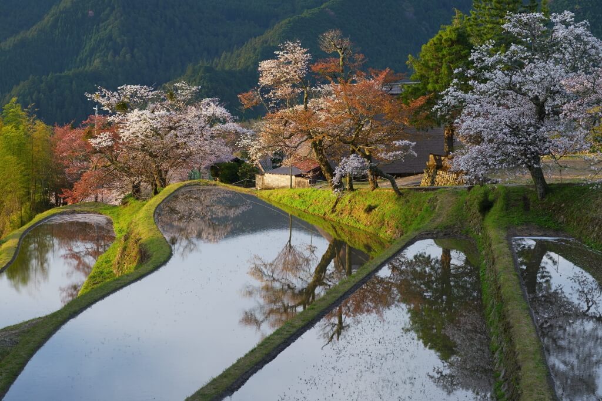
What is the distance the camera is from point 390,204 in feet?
78.8

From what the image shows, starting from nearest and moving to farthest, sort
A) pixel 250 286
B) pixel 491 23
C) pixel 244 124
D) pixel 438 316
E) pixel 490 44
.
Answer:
pixel 438 316, pixel 250 286, pixel 490 44, pixel 491 23, pixel 244 124

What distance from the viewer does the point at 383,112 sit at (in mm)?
25469

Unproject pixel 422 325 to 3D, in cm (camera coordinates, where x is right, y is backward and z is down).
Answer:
(250, -1208, 257)

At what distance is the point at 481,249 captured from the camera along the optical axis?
17.5 m

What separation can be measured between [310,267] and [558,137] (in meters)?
8.35

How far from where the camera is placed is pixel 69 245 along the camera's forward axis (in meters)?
25.8

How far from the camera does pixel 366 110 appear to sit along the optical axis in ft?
82.0

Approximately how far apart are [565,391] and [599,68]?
1065 centimetres

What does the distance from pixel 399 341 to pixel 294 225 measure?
51.4 ft

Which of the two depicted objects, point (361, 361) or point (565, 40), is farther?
point (565, 40)

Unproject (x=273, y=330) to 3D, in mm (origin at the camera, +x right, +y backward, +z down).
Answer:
(-592, -12477, 2755)

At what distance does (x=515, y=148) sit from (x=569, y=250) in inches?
141

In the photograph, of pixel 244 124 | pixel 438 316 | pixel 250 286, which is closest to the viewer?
pixel 438 316

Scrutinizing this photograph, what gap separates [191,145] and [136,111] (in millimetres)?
3778

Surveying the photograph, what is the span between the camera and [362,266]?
16.9m

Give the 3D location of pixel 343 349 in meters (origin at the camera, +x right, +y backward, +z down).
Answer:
(0.80, -11.09, 2.80)

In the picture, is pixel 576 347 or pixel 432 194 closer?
pixel 576 347

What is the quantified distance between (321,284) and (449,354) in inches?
253

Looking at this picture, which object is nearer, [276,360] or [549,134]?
[276,360]

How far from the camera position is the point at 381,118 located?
35.7 m

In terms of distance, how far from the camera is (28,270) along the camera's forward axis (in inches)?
851

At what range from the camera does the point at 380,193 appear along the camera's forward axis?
25.4 metres
